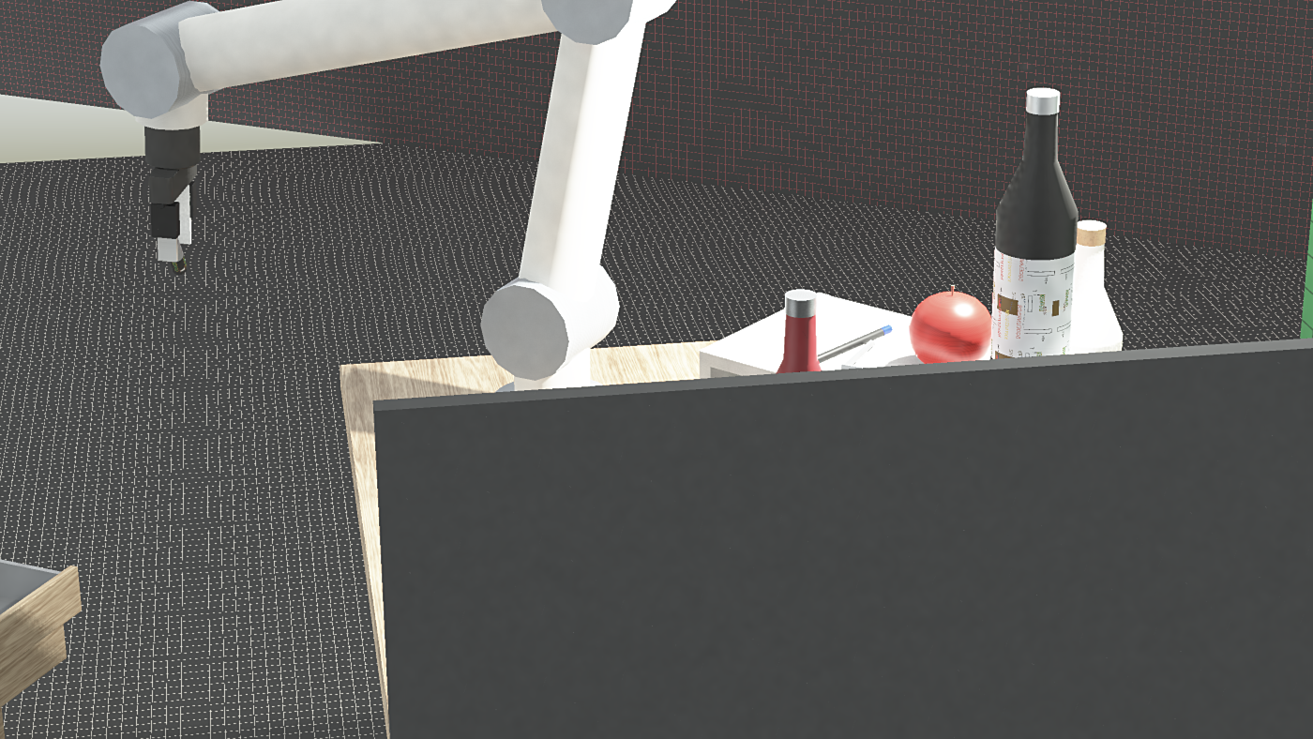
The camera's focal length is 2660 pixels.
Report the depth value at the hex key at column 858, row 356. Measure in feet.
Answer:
8.7
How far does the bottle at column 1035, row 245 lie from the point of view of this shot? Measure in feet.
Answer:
8.1
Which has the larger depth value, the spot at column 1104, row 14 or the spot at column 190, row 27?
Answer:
spot at column 1104, row 14
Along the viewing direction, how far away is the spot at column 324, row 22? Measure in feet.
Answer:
9.4
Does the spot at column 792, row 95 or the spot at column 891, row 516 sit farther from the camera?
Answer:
spot at column 792, row 95
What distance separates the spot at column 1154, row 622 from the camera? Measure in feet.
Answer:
6.9
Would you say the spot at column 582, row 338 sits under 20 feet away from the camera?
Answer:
yes
